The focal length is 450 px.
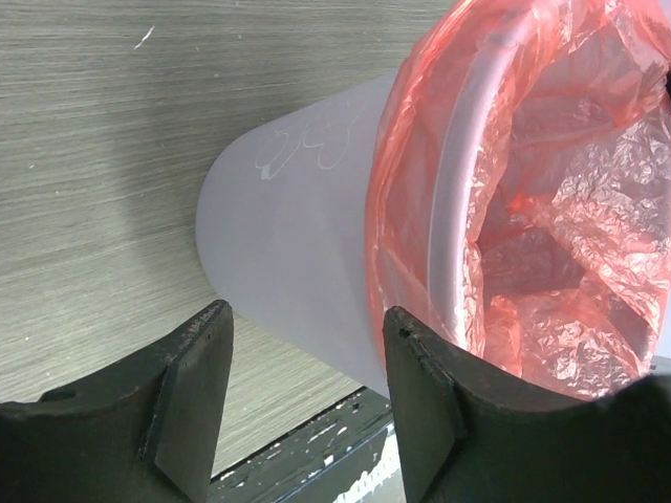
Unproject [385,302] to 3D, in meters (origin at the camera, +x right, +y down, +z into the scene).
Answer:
(0.019, 0.020, 0.178)

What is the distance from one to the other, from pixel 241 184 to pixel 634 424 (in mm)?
295

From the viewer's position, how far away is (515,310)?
0.941 feet

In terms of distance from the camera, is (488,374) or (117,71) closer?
(488,374)

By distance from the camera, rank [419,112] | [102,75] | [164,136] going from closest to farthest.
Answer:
[419,112] < [102,75] < [164,136]

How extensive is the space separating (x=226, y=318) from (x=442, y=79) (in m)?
0.111

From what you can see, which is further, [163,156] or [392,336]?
[163,156]

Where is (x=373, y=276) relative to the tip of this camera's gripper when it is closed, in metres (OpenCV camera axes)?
(0.024, -0.009, 0.031)

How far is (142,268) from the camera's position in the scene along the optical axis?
0.347 m

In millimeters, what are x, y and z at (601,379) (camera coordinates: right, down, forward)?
(160, 78, 279)

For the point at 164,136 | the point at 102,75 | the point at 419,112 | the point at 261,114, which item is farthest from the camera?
the point at 261,114

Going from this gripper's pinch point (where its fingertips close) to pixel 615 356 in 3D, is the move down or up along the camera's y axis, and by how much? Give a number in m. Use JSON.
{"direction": "down", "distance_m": 0.047}

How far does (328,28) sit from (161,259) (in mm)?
278

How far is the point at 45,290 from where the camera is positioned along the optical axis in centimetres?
30.5

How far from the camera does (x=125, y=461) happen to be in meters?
0.062

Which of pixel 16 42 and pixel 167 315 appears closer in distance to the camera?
pixel 16 42

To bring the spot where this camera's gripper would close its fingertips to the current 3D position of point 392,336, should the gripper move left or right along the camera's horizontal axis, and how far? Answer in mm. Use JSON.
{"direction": "right", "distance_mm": 25}

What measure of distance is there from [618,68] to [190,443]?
0.931ft

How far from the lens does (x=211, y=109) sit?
1.229 feet

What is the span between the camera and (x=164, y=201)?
35.5 cm

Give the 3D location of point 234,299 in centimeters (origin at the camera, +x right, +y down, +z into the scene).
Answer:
(-7.9, 3.7, 35.0)

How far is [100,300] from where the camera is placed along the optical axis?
0.329 meters

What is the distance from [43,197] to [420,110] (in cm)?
26.8

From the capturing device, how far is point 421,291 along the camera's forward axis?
162 millimetres

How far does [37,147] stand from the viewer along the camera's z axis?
29.5 cm

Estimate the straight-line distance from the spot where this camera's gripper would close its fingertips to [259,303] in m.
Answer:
0.171

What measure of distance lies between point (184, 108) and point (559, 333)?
31.7cm
